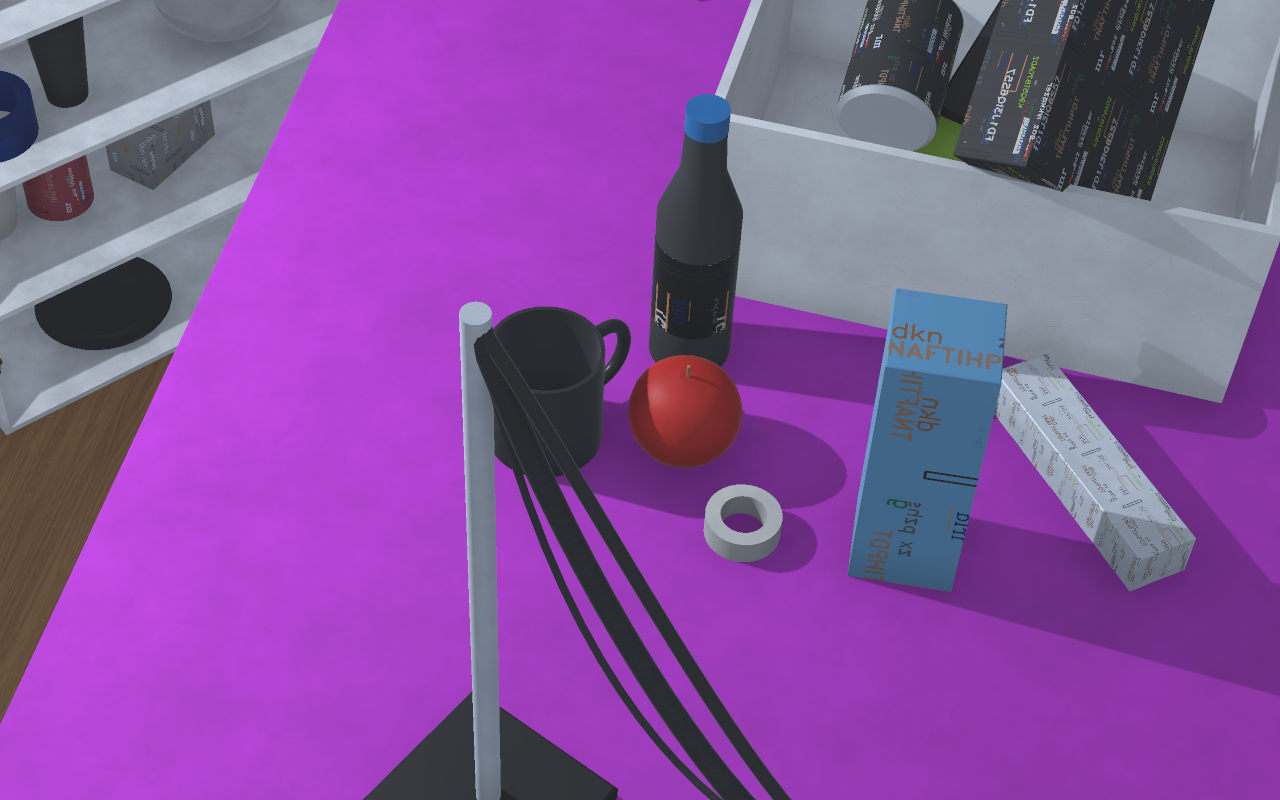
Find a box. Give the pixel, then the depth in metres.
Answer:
(1092, 473), 1.499 metres

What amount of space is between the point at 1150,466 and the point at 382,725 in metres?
0.576

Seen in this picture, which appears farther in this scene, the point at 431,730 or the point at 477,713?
the point at 431,730

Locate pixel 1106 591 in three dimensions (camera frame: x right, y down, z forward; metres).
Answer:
(0.316, 0.130, 1.478)

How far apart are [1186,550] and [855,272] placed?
314 mm

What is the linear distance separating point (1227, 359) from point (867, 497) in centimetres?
32.6

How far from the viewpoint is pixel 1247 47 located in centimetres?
171.7

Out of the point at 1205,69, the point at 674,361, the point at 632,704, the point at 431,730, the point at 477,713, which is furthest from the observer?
the point at 1205,69

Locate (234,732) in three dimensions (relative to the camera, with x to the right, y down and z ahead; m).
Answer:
(-0.256, 0.210, 1.378)

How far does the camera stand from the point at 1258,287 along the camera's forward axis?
4.944ft

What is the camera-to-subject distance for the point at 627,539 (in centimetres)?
149.2

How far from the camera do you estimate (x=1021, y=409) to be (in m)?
1.540

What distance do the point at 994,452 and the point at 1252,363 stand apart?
0.224 meters

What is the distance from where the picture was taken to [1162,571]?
147.8 cm

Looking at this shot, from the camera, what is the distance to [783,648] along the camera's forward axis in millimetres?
1436

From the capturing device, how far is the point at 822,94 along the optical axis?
1805 millimetres

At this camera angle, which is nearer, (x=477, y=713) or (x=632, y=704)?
(x=632, y=704)

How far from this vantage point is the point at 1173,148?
177.6 cm
